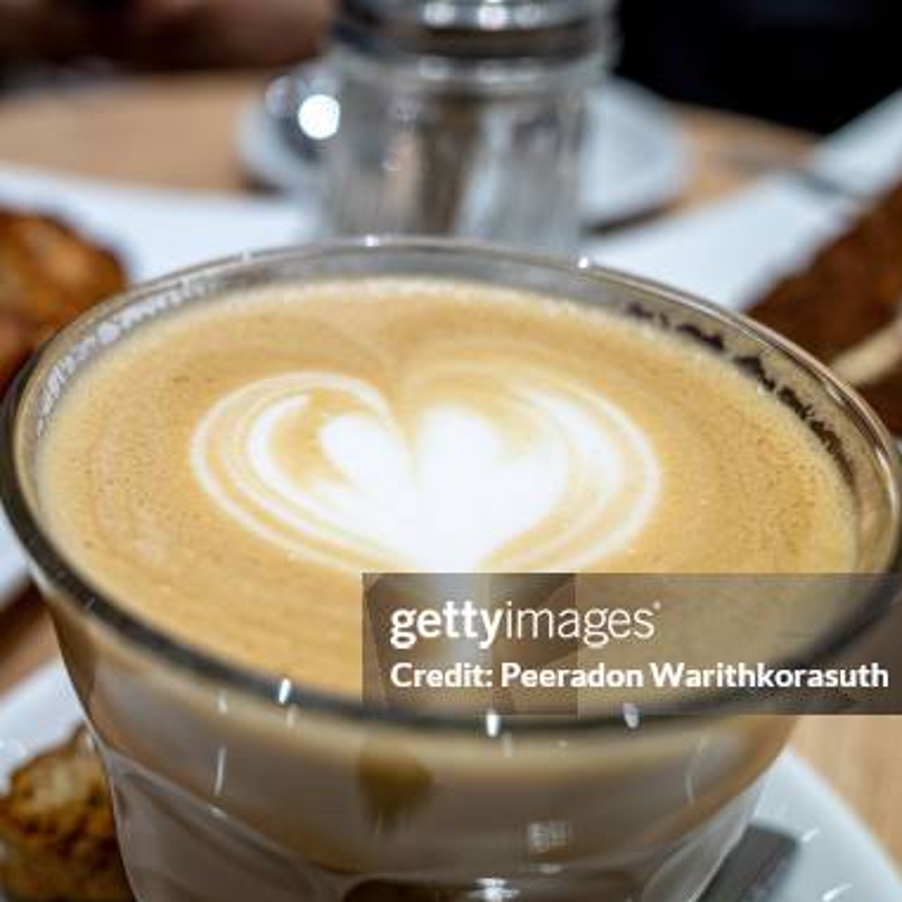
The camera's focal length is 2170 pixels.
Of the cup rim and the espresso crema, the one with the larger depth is the espresso crema.
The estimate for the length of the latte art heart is 5.2 centimeters.
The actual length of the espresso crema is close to 8.8 centimeters.
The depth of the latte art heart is 24.6 centimeters.
